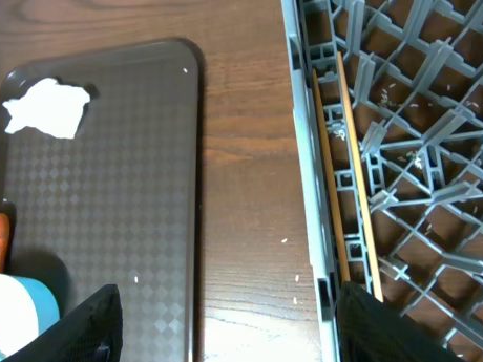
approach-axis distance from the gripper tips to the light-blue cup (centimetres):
24.1
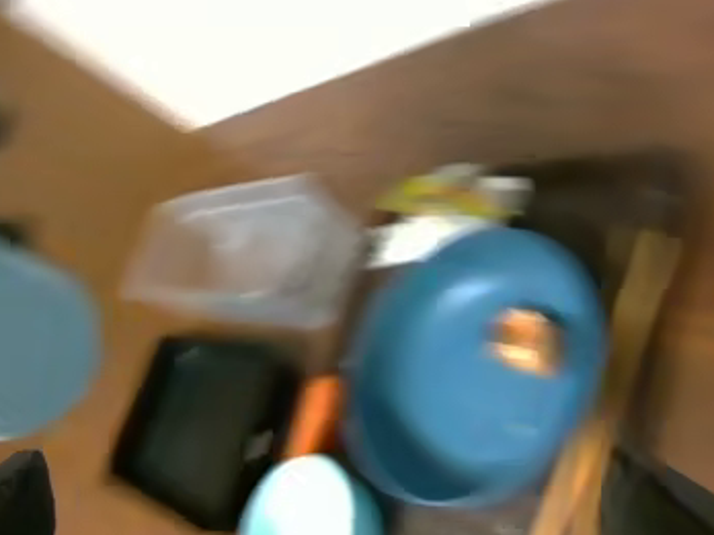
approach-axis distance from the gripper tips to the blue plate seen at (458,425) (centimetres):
32.5
